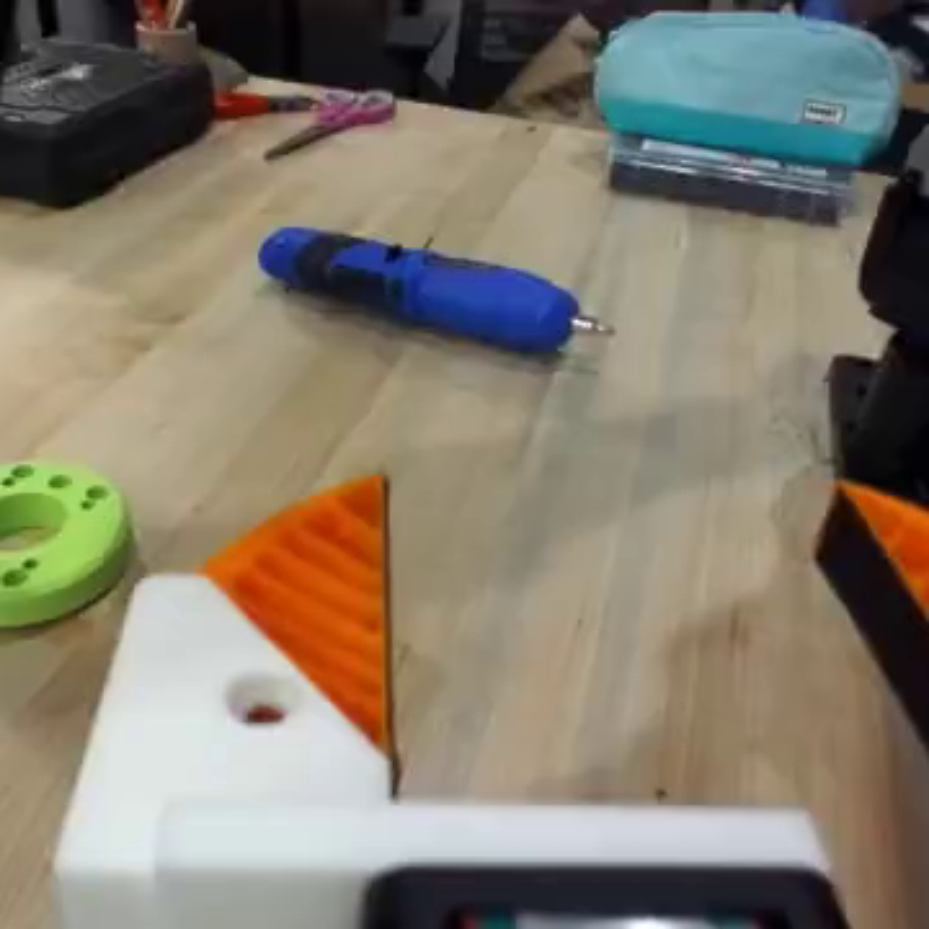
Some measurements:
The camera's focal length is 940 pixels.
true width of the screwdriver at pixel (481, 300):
4.3 centimetres.
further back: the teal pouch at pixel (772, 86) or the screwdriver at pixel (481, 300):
The teal pouch.
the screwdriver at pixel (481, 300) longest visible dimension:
22.8 centimetres.
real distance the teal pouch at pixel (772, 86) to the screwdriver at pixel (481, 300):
36.7 centimetres.
